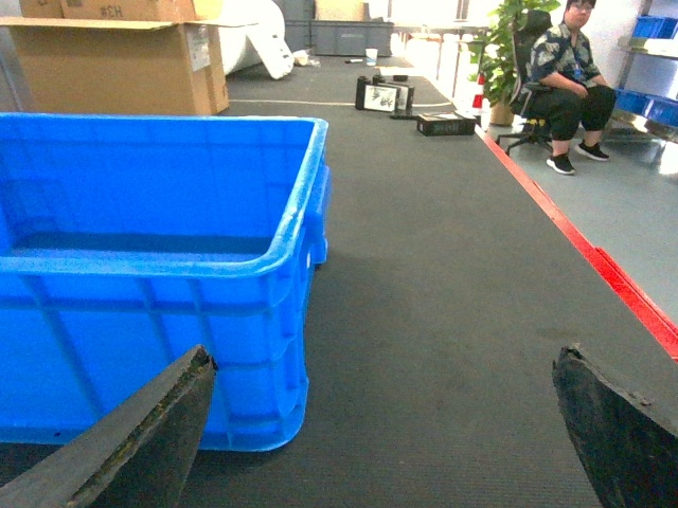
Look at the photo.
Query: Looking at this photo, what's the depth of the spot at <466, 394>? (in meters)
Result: Roughly 0.366 m.
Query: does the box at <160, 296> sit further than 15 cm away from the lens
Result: Yes.
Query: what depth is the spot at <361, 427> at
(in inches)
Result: Roughly 13.3 in.
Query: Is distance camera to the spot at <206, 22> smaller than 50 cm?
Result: No.
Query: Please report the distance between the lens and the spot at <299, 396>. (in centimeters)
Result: Roughly 31.7 cm.
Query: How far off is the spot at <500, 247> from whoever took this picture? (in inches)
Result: Roughly 23.6 in.
